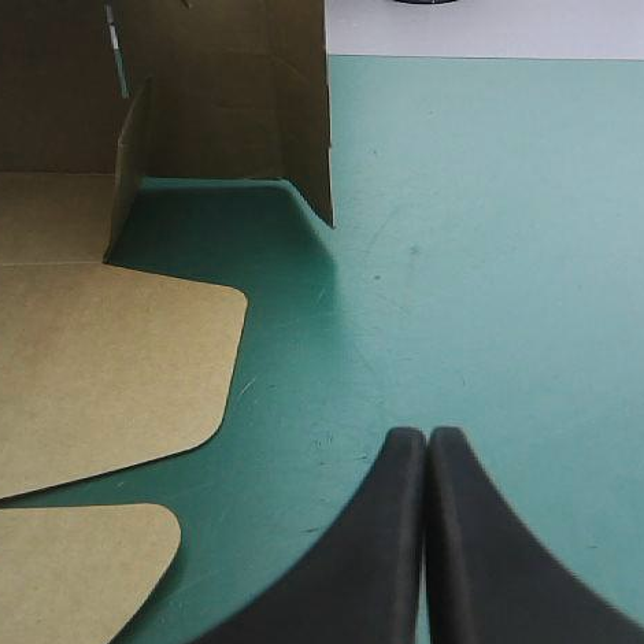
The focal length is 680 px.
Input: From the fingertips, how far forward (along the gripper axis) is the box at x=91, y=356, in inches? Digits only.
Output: 8.9
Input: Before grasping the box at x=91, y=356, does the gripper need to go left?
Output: yes
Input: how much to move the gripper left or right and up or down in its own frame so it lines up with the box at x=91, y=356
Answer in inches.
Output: left by 7.0 and down by 3.4
